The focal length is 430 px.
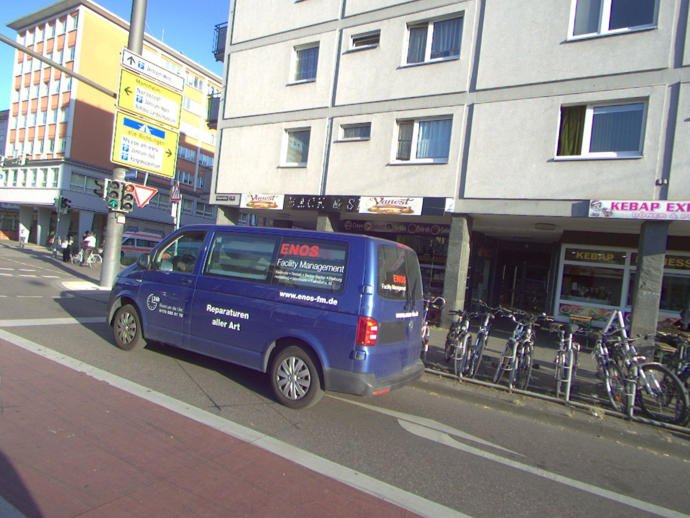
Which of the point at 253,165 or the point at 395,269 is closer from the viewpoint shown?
the point at 395,269

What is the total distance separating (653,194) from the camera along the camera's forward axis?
9.69m

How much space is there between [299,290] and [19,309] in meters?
6.73

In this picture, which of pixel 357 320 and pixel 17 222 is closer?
pixel 357 320

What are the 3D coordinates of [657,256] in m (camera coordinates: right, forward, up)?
(6.87, 9.69, 0.05)

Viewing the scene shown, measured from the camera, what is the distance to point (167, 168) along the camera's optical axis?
13844 millimetres

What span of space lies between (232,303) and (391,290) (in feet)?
6.29

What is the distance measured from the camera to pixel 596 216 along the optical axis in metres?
10.1

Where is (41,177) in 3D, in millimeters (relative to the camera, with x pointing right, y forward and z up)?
(-29986, 40925, 7745)

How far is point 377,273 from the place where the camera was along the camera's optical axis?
441 cm

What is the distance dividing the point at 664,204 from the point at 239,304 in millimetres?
9479

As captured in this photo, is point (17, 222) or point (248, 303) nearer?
point (248, 303)

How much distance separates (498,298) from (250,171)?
10.7m

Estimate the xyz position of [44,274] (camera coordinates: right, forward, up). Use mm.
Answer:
(-10649, 14613, -531)

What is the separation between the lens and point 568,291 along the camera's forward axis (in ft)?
53.7

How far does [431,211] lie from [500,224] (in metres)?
2.47

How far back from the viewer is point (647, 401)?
6590mm

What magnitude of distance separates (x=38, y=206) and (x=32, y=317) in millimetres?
46251

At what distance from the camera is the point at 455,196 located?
1181cm

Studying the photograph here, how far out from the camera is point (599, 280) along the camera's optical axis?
16.8 metres

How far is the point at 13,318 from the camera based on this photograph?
702cm

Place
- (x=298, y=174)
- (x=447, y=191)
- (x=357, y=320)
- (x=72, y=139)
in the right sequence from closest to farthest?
1. (x=357, y=320)
2. (x=447, y=191)
3. (x=298, y=174)
4. (x=72, y=139)

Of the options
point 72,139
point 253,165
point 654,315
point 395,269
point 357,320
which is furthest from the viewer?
point 72,139
